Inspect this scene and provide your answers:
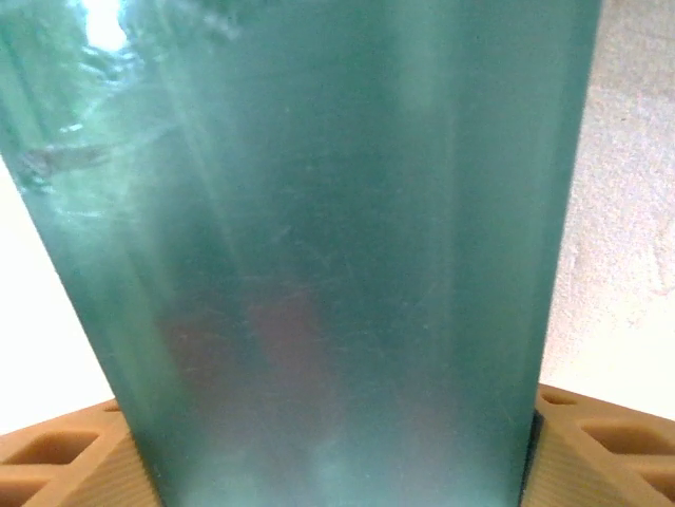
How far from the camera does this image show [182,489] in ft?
0.244

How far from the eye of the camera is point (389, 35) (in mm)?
45

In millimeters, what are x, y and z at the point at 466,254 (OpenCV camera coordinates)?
(19, 0, 57)

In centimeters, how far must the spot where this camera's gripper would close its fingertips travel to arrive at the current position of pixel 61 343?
6.6

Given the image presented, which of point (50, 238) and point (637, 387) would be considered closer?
point (50, 238)

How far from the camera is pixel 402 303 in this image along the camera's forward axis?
2.36 inches

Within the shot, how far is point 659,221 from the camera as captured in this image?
0.081 metres

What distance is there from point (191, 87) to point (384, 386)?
0.167 feet

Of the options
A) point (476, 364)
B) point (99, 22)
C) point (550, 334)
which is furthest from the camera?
point (550, 334)

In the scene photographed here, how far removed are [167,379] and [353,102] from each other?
5.0 cm

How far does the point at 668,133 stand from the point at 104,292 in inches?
3.84

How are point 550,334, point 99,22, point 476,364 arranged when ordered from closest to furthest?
point 99,22 < point 476,364 < point 550,334

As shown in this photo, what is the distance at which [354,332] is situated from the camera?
6.2cm

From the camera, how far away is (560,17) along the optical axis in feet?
0.147

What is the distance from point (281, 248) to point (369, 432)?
3.7cm

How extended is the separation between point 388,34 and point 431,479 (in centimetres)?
7.3

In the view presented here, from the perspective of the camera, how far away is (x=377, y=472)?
0.074 meters

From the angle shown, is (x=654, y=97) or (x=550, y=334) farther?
(x=550, y=334)

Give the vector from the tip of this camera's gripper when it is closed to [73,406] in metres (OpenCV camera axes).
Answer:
(-0.067, 0.005, 0.010)

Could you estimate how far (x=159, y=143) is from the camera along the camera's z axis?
0.049 m

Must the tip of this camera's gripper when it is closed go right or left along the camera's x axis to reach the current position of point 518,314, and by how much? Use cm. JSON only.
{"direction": "right", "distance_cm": 2.7}

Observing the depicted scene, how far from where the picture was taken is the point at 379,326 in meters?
0.061

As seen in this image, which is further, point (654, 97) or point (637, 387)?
point (637, 387)

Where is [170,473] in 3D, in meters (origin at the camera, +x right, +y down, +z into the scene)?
(-0.029, 0.040, 0.073)

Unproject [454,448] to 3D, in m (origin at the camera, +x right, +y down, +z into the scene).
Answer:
(0.021, 0.035, 0.072)
